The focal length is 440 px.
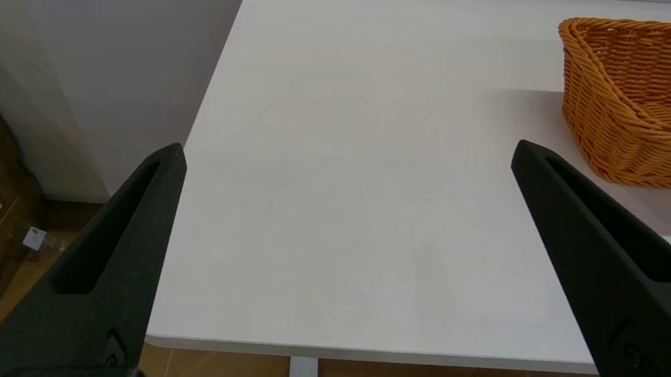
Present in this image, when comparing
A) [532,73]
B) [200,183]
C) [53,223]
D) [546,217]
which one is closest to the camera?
[546,217]

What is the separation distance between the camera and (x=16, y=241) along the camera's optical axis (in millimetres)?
1017

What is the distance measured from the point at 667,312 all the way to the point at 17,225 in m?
1.243

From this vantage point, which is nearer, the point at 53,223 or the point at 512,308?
the point at 512,308

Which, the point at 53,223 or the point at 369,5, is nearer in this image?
the point at 369,5

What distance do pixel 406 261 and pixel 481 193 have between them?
10.7 centimetres

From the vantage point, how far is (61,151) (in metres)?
0.983

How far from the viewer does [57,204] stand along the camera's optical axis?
3.780ft

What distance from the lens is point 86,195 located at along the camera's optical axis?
110.4cm

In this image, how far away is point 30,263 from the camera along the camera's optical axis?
105.2 cm

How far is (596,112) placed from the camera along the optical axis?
0.389 m

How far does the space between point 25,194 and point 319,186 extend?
3.202 feet

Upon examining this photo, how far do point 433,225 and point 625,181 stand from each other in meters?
0.190

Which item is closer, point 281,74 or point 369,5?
point 281,74

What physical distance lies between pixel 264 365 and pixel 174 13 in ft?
2.268

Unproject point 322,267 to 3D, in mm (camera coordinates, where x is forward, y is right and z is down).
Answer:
(325, -10, 58)

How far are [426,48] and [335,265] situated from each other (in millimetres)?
346

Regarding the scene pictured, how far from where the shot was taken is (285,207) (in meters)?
0.361

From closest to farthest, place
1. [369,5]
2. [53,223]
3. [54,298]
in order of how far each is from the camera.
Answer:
[54,298]
[369,5]
[53,223]

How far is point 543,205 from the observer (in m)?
0.110

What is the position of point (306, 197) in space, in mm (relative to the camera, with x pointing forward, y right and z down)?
(370, -25, 7)

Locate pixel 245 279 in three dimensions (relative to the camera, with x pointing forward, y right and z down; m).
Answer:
(0.313, -0.065, 0.065)

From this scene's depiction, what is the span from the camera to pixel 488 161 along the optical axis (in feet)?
1.374
